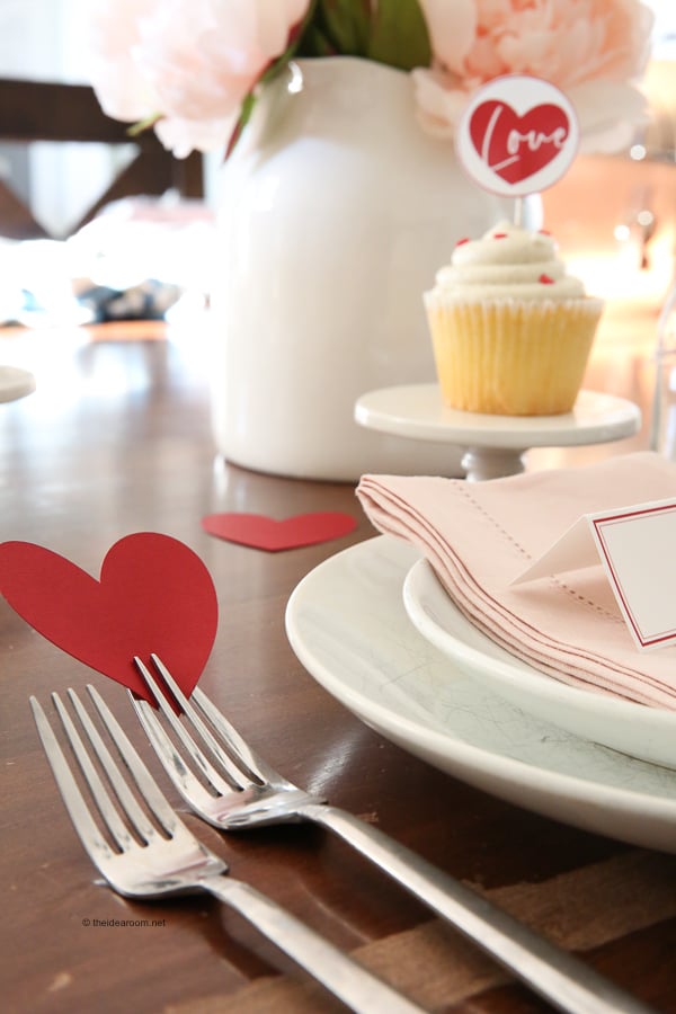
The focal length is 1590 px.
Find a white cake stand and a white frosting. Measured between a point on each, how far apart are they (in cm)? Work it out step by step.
White cake stand: pixel (495, 430), depth: about 56.0 cm
White frosting: pixel (507, 268), depth: about 61.5 cm
Offset across the image: about 6.6 cm
Depth offset = 61.5 - 56.0 = 5.5 cm
Straight-line distance = sqrt(offset across the image^2 + depth offset^2) = sqrt(6.6^2 + 5.5^2) = 8.6 cm
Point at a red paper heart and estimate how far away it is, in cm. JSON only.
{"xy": [278, 528], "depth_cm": 57.2}
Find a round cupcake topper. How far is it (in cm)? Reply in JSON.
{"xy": [517, 135], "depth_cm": 61.1}
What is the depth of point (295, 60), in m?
0.65
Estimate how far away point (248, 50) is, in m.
0.62
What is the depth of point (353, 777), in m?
0.39
